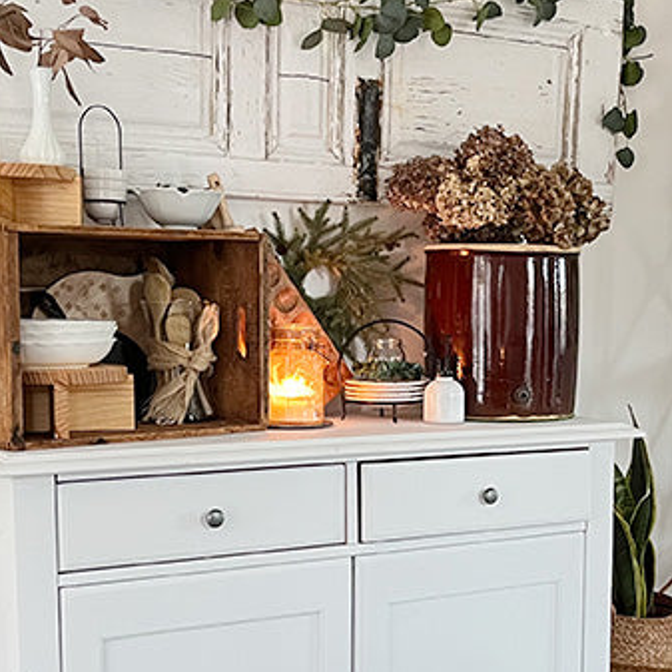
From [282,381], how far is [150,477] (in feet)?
1.30

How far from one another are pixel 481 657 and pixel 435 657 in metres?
0.10

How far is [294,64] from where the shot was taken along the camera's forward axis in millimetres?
2697

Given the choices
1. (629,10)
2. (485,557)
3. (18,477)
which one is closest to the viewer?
(18,477)

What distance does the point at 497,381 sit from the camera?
103 inches

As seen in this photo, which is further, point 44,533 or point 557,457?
point 557,457

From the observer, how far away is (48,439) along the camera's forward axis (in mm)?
2181

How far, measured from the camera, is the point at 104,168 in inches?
97.9

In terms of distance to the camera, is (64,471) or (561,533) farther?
(561,533)

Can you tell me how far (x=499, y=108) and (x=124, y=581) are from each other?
1311mm

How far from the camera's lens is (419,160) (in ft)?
8.80

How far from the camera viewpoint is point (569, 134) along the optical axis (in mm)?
2964

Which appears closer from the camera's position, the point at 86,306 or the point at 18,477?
the point at 18,477

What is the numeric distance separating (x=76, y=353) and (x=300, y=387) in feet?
1.45

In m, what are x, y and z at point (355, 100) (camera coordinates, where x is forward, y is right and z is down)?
(2.75, 0.04, -0.46)

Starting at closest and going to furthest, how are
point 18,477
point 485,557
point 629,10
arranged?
point 18,477
point 485,557
point 629,10

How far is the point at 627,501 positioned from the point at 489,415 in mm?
504

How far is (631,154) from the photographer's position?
301 cm

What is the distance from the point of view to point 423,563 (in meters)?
2.40

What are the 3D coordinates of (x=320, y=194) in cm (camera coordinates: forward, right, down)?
(273, -3, -28)

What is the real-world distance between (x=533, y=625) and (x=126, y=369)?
0.89m

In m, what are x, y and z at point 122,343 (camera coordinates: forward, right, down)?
(2.42, -0.37, 0.02)

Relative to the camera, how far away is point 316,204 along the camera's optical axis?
9.01ft
